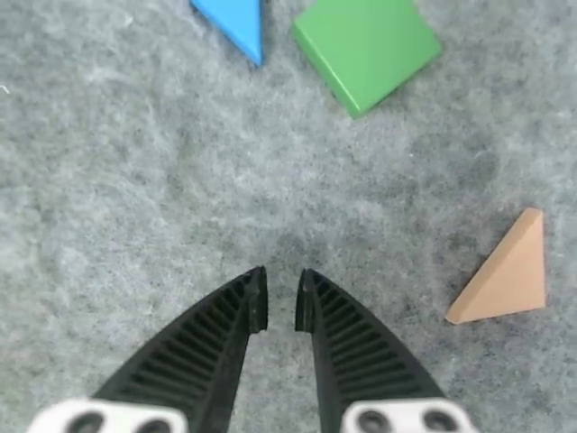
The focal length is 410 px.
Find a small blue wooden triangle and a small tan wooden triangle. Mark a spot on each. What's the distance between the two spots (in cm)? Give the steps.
Small blue wooden triangle: pixel (233, 18), depth ~ 12.3 cm
Small tan wooden triangle: pixel (505, 271), depth ~ 13.8 cm
Difference across the image ~ 11.9 cm
Depth difference = 13.8 - 12.3 = 1.5 cm
Total distance = sqrt(difference across the image**2 + depth difference**2) = sqrt(11.9**2 + 1.5**2) = 12.0 cm
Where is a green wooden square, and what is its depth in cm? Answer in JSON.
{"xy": [365, 46], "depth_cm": 12.7}
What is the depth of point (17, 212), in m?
0.13
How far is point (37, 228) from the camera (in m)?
0.13
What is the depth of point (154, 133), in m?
0.13
